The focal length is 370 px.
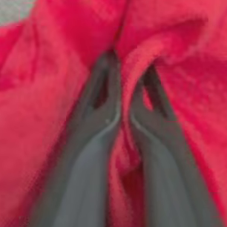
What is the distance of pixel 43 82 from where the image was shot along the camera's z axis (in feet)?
0.342

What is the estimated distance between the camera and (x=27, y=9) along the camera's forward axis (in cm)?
11.4

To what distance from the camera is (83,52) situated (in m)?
0.110

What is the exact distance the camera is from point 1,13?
111 millimetres
